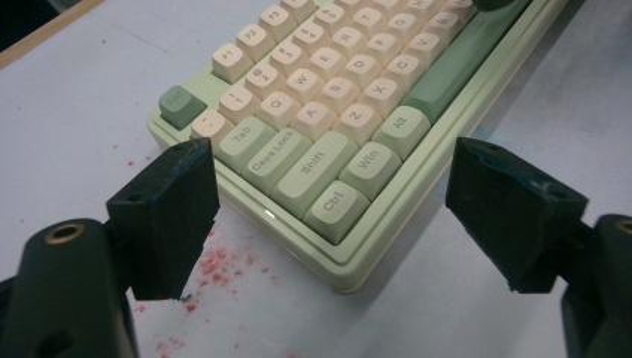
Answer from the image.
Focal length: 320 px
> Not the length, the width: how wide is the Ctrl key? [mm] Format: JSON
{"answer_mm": 21}
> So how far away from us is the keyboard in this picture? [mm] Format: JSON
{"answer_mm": 141}
